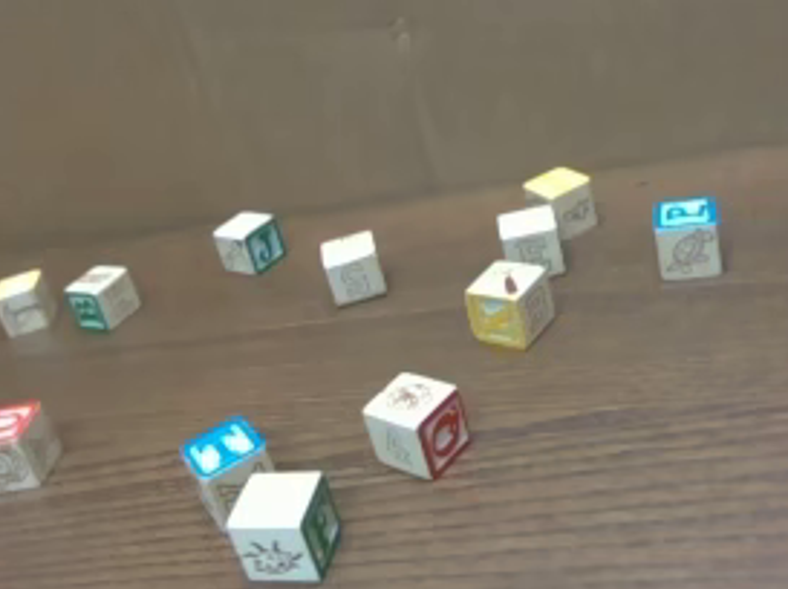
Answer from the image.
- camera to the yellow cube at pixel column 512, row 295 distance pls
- 44.7 cm
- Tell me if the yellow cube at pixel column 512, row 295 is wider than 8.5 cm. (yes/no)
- no
